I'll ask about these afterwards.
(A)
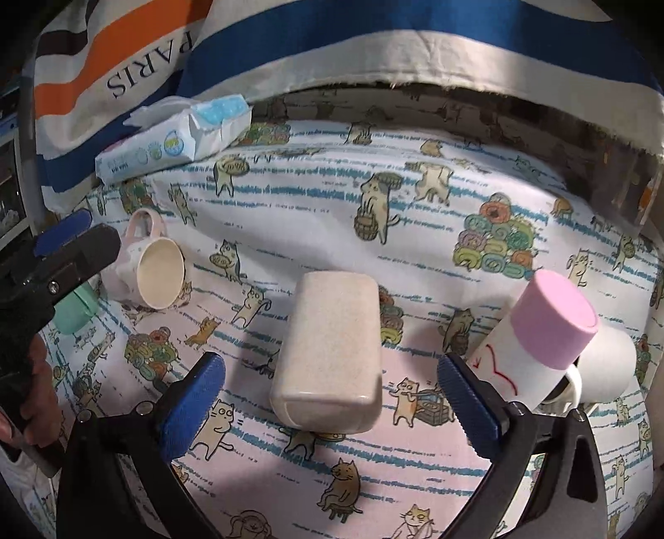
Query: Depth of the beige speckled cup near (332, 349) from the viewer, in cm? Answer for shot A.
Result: roughly 15 centimeters
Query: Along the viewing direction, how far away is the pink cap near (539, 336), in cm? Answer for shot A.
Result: roughly 11 centimeters
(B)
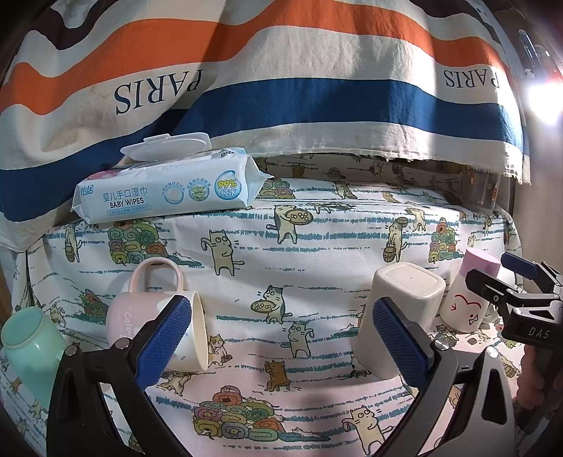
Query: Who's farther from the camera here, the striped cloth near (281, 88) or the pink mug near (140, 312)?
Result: the striped cloth
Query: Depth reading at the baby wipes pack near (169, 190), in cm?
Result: roughly 17 centimeters
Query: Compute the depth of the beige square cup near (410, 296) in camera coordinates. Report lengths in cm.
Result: roughly 15 centimeters
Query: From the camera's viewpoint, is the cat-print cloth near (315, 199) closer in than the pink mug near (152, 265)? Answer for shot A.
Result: yep
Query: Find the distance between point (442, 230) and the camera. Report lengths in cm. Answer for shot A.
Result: roughly 17 centimeters
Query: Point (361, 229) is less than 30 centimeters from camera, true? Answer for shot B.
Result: yep
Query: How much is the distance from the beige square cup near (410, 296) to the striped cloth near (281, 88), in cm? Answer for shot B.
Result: roughly 26 centimeters
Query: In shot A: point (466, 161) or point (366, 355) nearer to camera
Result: point (366, 355)
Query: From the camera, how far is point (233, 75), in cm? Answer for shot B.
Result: roughly 20 centimeters
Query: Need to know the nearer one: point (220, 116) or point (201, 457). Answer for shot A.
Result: point (201, 457)
